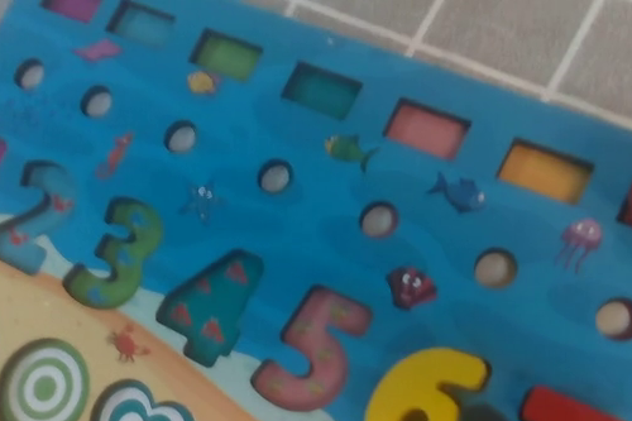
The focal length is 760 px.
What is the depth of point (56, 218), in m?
0.272
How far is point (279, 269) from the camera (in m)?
0.244
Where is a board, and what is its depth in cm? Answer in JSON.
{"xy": [240, 240], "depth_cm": 25.0}
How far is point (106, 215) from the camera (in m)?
0.266
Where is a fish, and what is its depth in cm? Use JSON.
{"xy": [341, 148], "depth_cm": 24.8}
